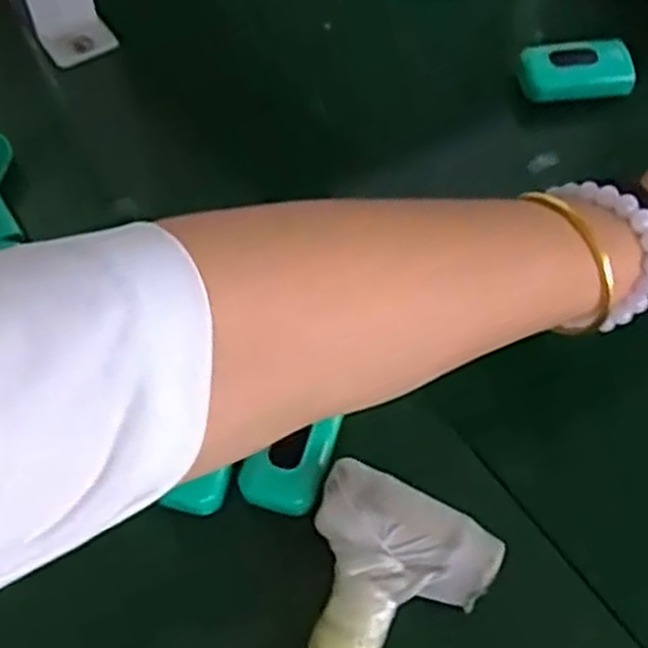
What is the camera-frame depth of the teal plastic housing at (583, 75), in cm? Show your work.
Edges: (517, 76), (635, 67)
True size parallel to the image plane ≈ 7.3 cm
Size in pixels = √((635 - 517)² + (76 - 67)²) = 118 px
Focal length ≈ 830 px
Distance = focal length × true size / size in pixels = 830 × 7.3 / 118 = 51.3 cm
